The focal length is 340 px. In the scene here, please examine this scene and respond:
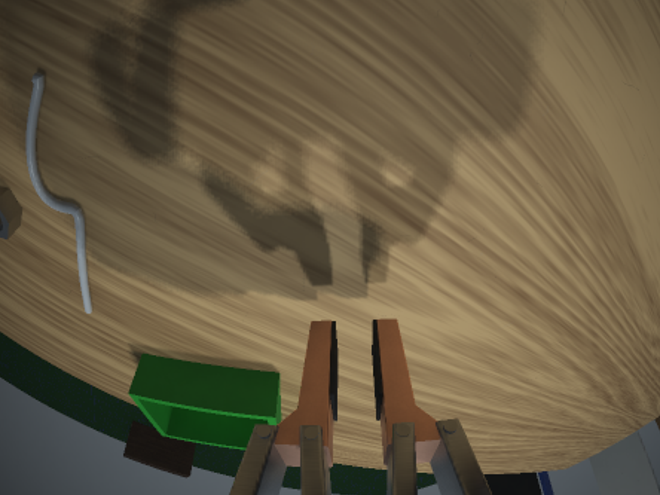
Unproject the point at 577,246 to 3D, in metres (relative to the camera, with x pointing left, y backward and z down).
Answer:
(-0.133, -0.149, -0.001)

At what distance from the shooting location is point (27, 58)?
0.09 meters

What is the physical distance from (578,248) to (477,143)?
0.309 ft

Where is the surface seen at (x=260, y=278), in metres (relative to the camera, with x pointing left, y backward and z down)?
(0.034, -0.164, 0.015)

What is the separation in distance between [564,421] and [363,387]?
1.067ft

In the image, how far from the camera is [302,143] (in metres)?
0.12

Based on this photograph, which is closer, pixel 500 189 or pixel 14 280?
pixel 500 189

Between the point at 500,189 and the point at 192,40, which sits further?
the point at 500,189

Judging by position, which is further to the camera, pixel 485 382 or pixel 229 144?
pixel 485 382

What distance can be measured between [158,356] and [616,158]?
0.30m

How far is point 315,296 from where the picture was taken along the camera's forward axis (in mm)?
171

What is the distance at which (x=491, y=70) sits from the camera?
0.10m

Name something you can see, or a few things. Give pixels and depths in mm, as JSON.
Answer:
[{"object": "nut", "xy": [5, 208], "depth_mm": 124}, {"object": "tray", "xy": [205, 396], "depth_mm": 196}]

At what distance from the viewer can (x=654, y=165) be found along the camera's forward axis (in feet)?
0.38

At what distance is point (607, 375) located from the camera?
0.26 meters

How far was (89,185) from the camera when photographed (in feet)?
0.43

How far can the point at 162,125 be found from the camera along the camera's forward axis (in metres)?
0.12

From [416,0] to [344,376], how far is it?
0.709ft
